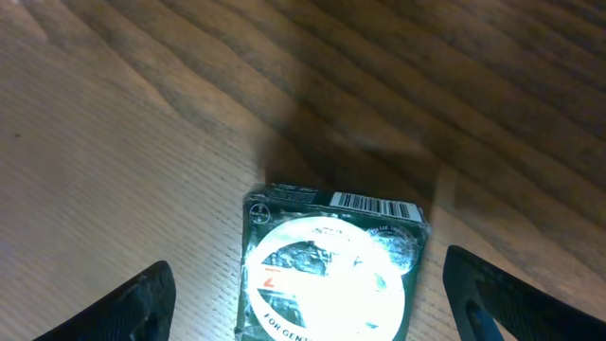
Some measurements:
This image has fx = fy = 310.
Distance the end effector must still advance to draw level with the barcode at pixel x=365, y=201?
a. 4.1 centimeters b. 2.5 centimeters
b. 2.5 centimeters

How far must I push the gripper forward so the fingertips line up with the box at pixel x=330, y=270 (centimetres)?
1.0 centimeters

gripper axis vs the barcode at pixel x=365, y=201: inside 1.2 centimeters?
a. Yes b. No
b. No

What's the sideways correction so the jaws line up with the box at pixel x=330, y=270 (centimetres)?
1.1 centimeters right

